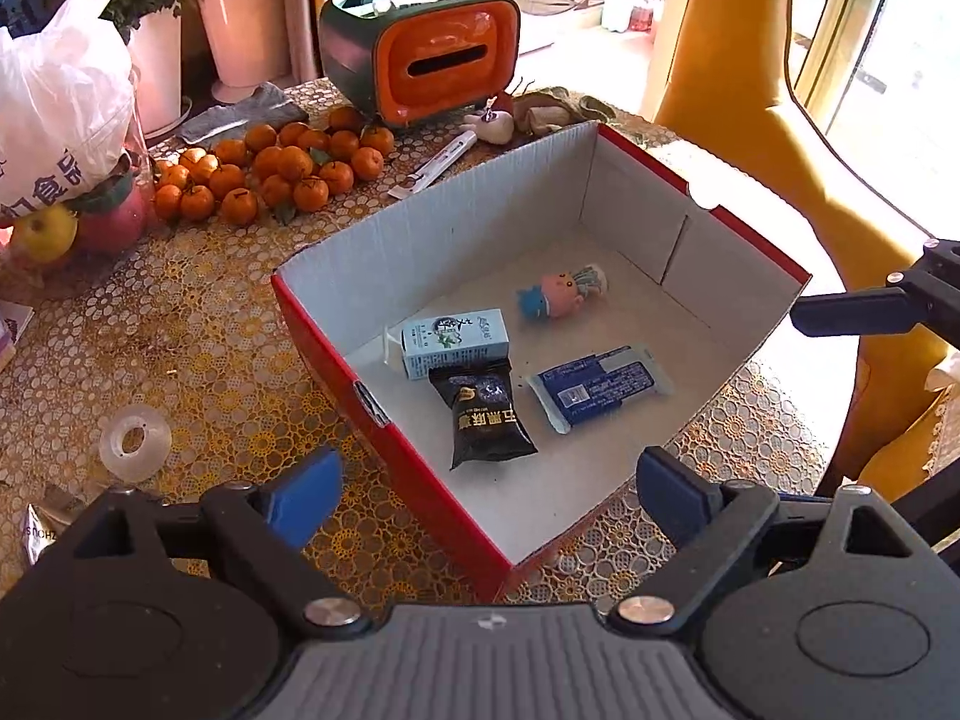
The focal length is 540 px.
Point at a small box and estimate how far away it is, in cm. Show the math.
Pixel: (473, 335)
Edges: (403, 353), (504, 327)
Span in the image = √((504 - 403)² + (353 - 327)²) = 104 px
Real span ≈ 7.0 cm
Distance from the camera = focal length · real span / span in the image = 540 · 7.0 / 104 = 36.3 cm
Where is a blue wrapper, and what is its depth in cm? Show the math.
Pixel: (580, 390)
Edges: (589, 355), (610, 411)
Span in the image = √((610 - 589)² + (411 - 355)²) = 60 px
Real span ≈ 4.3 cm
Distance from the camera = focal length · real span / span in the image = 540 · 4.3 / 60 = 38.7 cm
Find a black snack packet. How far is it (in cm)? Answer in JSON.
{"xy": [488, 432], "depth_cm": 31.9}
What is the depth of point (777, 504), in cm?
8.5
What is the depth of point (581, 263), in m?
0.447
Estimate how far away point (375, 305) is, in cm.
36.6
